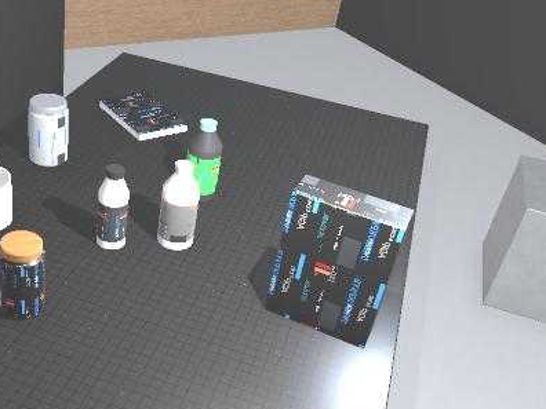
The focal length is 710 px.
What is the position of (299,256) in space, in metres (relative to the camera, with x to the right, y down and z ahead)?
(0.038, 0.077, 1.055)

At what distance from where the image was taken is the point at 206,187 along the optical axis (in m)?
1.35

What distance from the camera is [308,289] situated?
107.7cm

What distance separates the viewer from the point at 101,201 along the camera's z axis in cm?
113.6

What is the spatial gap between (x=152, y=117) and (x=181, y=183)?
47.4cm

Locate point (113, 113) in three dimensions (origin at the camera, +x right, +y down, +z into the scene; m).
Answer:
(-0.362, -0.208, 1.582)

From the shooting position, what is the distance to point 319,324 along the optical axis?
3.607ft

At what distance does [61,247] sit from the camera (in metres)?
1.16

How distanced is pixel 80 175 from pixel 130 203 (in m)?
0.13

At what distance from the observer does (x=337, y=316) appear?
108.0 cm

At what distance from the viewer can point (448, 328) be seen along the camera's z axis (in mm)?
2213

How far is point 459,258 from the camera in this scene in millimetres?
2552

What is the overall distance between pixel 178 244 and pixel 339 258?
311mm

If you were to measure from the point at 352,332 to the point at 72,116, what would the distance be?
2.769 ft

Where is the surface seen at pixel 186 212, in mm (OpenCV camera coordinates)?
(-145, 14, 1177)

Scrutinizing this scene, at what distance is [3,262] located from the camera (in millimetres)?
944
